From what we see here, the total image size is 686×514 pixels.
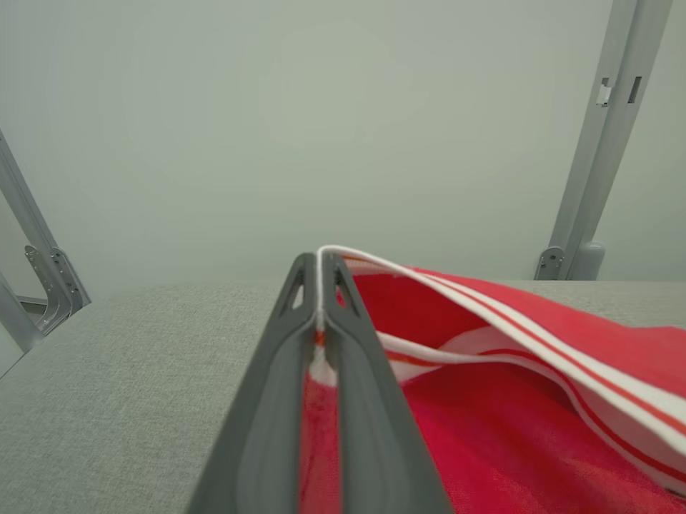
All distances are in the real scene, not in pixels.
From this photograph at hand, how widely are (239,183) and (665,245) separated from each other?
2.366ft

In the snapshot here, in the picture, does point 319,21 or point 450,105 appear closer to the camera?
point 319,21

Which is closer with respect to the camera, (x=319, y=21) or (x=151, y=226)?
(x=319, y=21)

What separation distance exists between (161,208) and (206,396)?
503 mm

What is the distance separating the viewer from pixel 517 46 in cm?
46.7

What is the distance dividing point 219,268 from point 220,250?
42 mm

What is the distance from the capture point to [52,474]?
192mm

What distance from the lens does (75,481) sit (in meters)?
0.188

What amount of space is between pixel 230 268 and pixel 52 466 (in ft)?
1.670

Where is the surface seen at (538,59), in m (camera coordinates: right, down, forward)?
(0.258, -0.262, 0.475)

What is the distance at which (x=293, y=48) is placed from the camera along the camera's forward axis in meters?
0.476

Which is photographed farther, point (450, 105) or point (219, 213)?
point (219, 213)

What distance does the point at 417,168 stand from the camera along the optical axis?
56.2cm

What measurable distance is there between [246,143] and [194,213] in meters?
0.180

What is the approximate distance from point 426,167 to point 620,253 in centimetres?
37.2

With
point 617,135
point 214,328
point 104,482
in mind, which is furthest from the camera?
point 617,135

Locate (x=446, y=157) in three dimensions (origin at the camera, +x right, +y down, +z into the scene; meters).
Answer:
(0.157, -0.154, 0.551)

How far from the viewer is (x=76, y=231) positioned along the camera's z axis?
0.671m

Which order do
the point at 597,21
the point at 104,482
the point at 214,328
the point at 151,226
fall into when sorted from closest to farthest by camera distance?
the point at 104,482 < the point at 214,328 < the point at 597,21 < the point at 151,226

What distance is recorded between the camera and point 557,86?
0.491 m

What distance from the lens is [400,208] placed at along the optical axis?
1.971ft

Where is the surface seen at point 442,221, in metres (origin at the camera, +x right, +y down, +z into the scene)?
(0.166, -0.061, 0.610)

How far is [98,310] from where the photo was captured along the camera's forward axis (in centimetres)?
34.0
